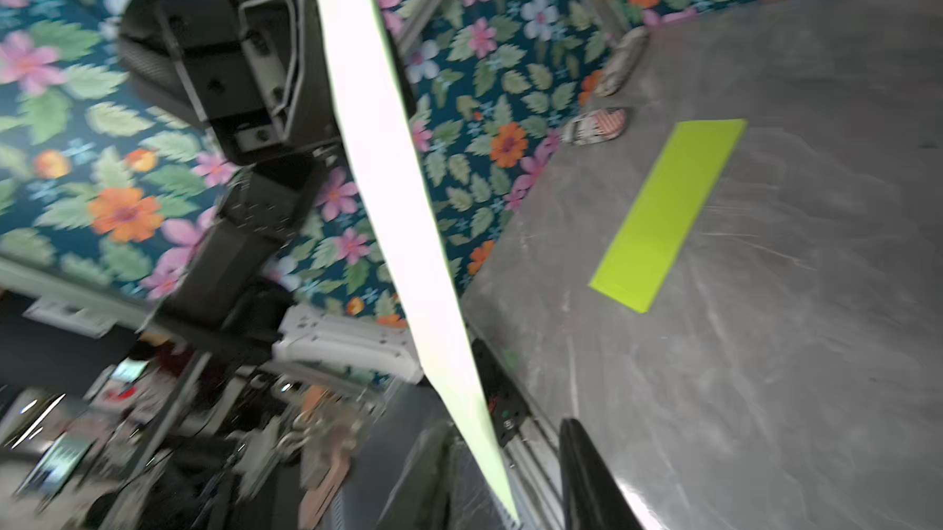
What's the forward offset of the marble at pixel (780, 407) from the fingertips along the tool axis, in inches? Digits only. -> 6.7
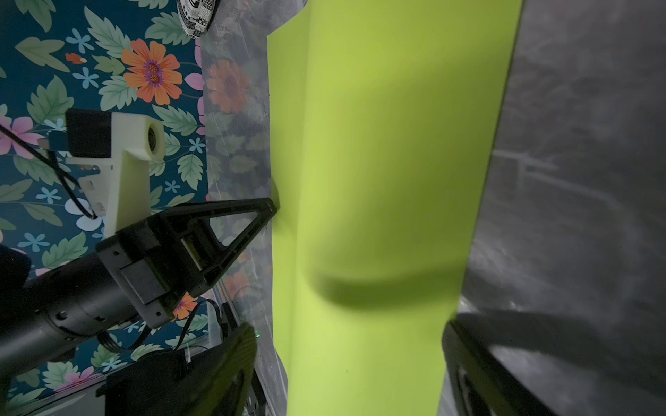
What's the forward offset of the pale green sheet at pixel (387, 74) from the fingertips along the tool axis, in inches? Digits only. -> 1.6
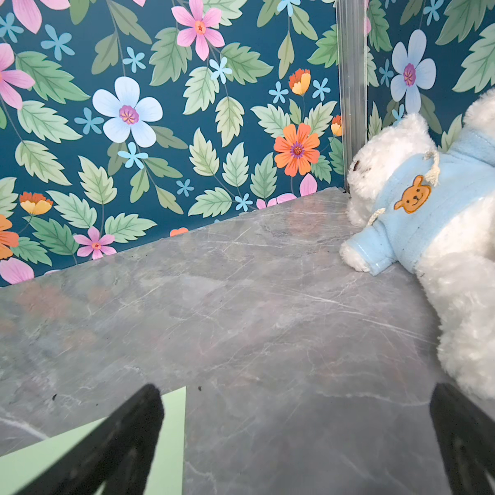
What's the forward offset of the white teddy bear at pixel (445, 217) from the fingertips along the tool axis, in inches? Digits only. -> 7.0
